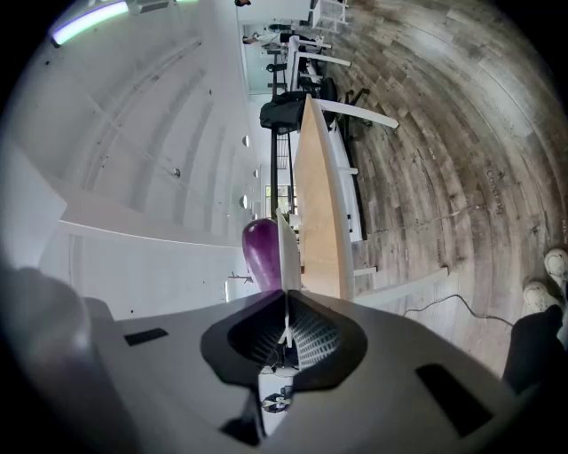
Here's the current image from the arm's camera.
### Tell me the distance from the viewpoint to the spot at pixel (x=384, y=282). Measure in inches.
Depth: 37.1 in.

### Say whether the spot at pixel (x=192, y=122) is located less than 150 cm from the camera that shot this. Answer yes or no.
no

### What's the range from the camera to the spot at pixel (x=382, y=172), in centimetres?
Roughly 94.8 cm from the viewpoint.

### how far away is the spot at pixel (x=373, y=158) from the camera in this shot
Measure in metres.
It's 1.043 m away.

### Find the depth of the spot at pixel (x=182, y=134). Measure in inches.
It's 107.4 in away.

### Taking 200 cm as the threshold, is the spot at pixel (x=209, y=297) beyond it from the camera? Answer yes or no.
yes

